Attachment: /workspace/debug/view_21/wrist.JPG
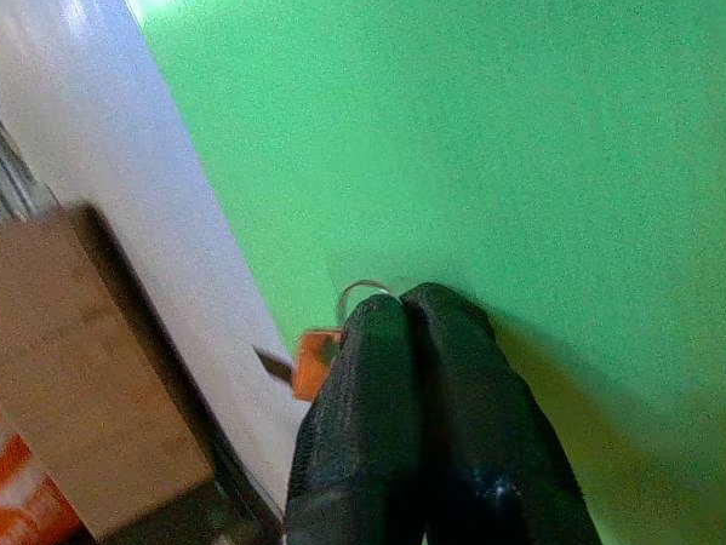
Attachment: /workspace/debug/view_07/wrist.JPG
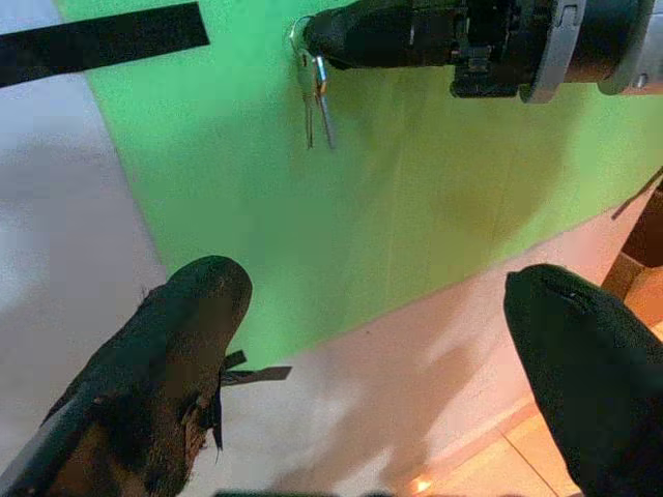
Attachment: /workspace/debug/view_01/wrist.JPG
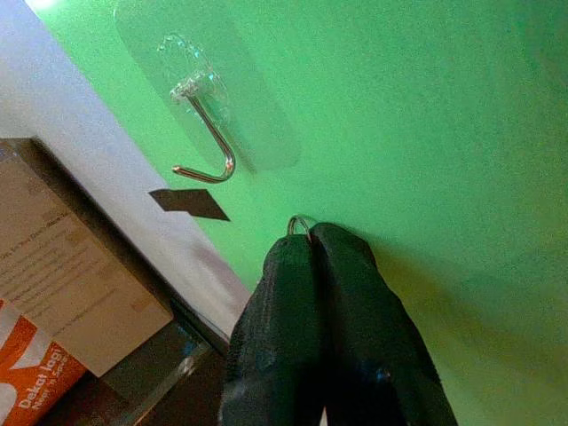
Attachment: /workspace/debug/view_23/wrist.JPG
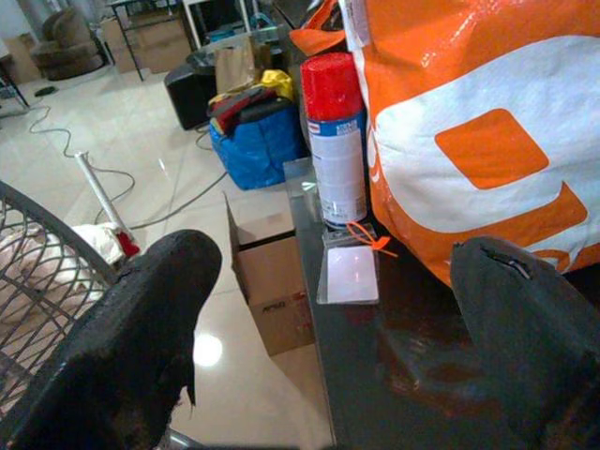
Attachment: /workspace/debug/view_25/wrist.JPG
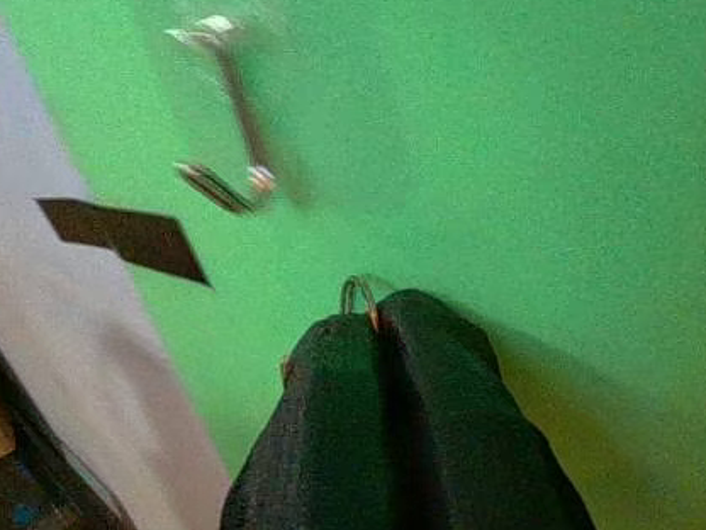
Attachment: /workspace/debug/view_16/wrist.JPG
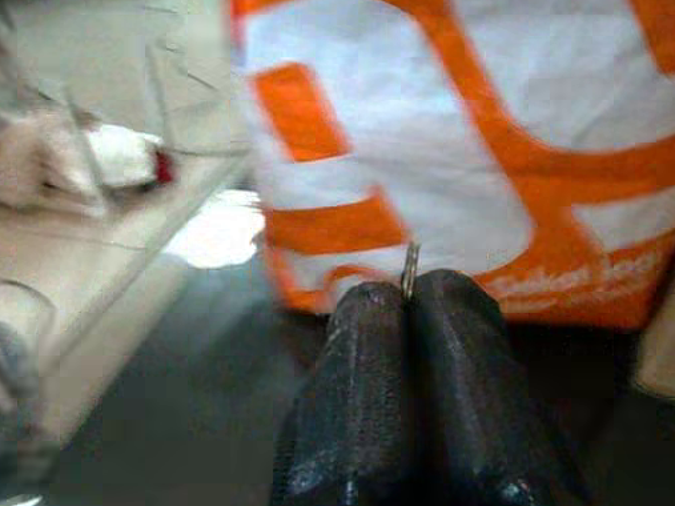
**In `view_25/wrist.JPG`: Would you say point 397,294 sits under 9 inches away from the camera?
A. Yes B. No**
A

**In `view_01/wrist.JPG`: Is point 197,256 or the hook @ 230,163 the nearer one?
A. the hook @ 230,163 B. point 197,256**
A

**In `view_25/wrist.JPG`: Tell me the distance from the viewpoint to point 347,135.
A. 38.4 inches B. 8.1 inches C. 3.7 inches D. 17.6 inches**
C

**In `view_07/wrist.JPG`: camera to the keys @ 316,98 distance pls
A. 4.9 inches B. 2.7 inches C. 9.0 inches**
C

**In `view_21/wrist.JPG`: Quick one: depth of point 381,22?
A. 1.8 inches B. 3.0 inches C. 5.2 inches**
B

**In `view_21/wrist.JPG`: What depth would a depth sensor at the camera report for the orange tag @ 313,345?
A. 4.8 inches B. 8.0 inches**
A

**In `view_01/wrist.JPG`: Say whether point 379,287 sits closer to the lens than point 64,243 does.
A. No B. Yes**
B

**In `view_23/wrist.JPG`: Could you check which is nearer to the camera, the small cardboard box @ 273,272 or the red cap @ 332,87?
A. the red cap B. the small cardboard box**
A

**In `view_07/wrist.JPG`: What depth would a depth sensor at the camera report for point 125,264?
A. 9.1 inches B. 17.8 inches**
A

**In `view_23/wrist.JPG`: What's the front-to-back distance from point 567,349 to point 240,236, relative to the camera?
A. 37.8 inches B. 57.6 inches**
A

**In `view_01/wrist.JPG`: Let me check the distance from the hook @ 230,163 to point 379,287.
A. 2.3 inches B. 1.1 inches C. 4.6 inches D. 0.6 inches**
A

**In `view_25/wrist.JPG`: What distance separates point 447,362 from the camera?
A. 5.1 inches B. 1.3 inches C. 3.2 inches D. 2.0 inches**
C

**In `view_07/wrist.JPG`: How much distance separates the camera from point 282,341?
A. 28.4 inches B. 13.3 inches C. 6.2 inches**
B

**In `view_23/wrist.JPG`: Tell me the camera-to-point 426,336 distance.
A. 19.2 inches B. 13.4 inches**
B

